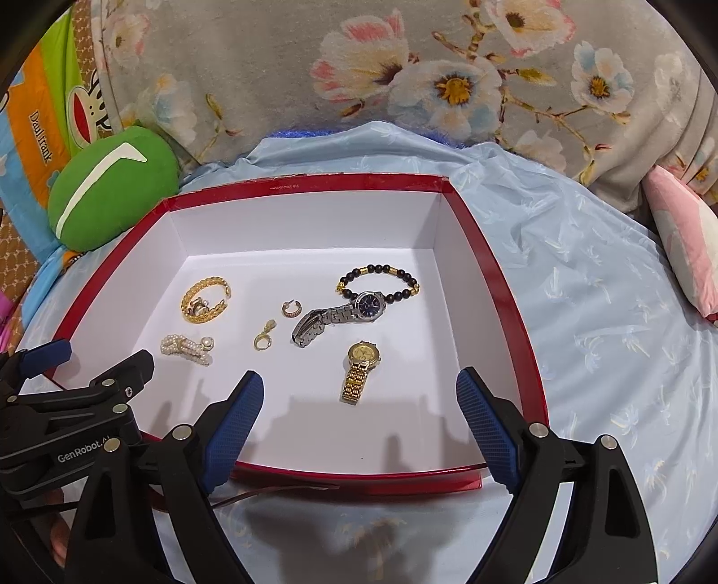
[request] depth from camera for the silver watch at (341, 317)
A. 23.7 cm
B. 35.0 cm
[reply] A.
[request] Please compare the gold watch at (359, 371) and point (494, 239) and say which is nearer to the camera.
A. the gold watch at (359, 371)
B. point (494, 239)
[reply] A.
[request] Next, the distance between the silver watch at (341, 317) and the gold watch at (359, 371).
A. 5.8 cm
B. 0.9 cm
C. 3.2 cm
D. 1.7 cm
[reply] A.
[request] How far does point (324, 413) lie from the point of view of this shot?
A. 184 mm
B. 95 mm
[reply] A.
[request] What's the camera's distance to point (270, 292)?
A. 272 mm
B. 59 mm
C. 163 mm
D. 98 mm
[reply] A.
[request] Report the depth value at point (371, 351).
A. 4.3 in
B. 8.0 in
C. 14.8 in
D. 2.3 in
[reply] B.
